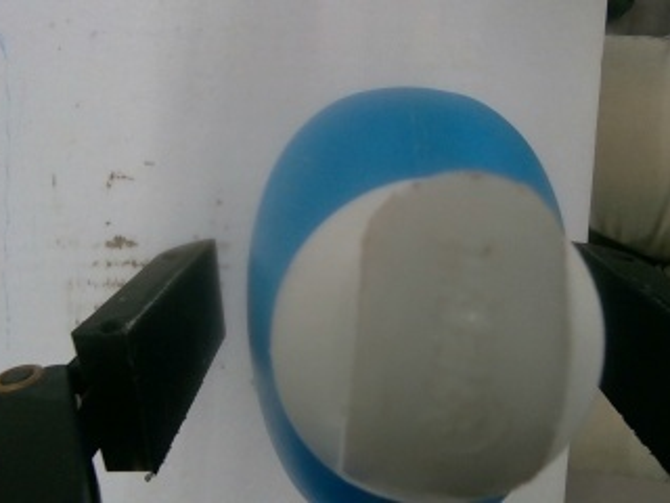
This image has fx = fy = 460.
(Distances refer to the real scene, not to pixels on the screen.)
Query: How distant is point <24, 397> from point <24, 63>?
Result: 238mm
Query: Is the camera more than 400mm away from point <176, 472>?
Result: no
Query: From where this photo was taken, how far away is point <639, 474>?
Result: 349mm
